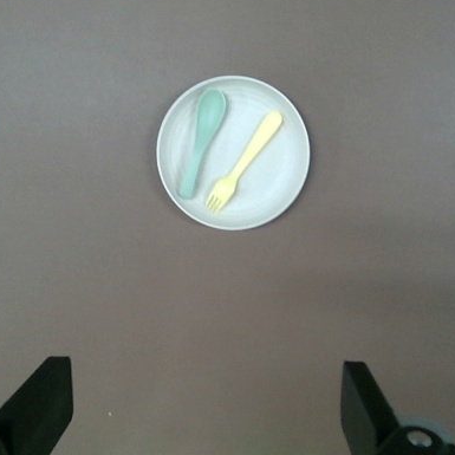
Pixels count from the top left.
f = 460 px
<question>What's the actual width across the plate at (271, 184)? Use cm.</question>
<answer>20.2 cm</answer>
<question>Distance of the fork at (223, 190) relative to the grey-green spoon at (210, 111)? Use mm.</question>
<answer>106 mm</answer>
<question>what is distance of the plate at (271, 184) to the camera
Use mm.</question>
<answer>623 mm</answer>
